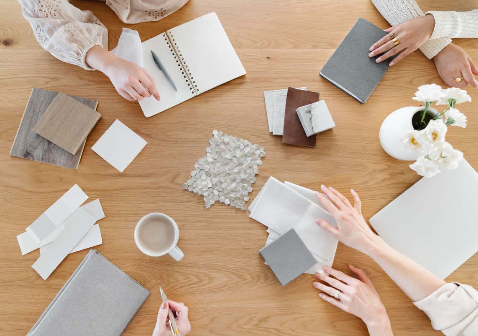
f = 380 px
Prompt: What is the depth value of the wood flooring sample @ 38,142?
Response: about 813 mm

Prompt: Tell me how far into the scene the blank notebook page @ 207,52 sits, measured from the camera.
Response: about 858 mm

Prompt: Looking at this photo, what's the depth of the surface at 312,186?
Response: about 813 mm

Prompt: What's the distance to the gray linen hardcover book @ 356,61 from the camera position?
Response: about 841 mm

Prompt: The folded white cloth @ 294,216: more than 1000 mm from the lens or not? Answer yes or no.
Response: no

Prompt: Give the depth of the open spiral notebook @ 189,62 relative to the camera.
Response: about 849 mm

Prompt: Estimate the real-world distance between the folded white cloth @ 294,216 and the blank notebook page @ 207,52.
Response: about 413 mm

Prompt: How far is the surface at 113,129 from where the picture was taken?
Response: about 822 mm

